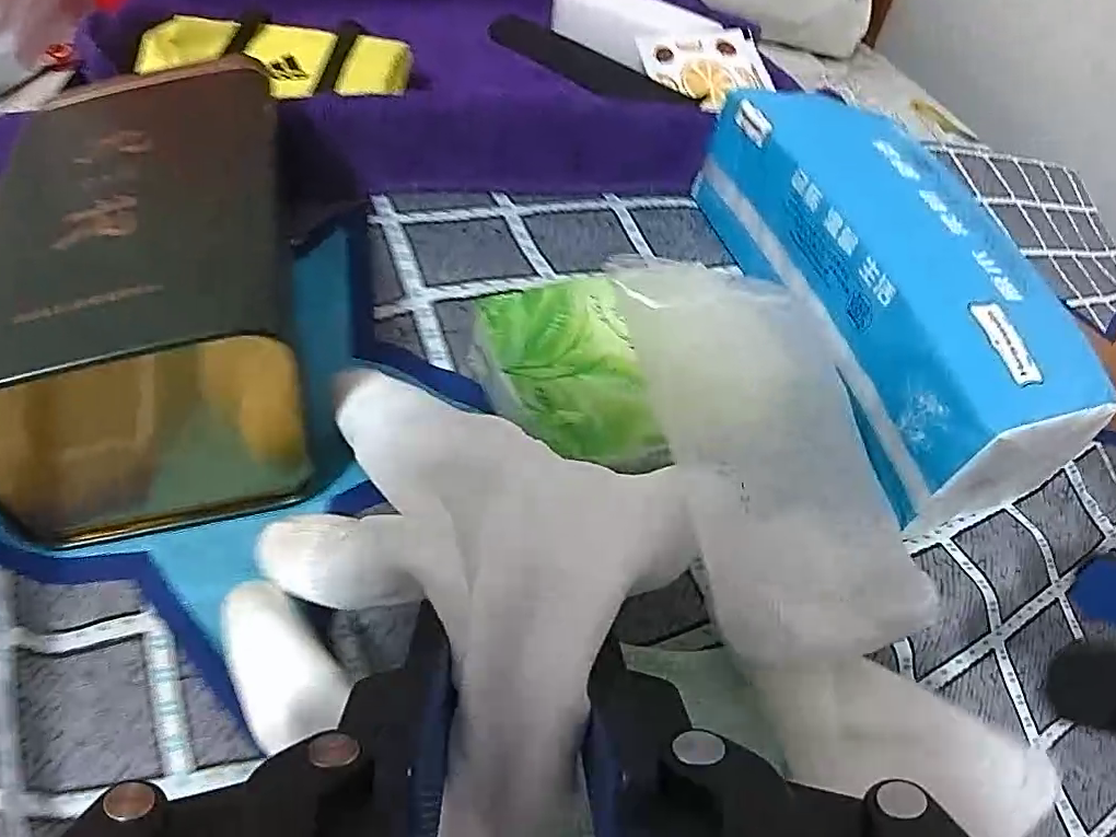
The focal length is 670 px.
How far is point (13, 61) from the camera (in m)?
0.247
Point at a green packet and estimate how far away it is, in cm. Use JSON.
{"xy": [578, 370], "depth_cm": 16.1}
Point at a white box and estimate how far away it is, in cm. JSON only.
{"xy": [632, 25], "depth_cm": 28.9}
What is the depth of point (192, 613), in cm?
13.7
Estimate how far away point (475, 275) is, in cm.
20.4
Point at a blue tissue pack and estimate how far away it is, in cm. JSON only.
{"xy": [906, 282], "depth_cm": 15.5}
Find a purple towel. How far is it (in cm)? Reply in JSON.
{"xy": [477, 118], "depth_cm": 20.6}
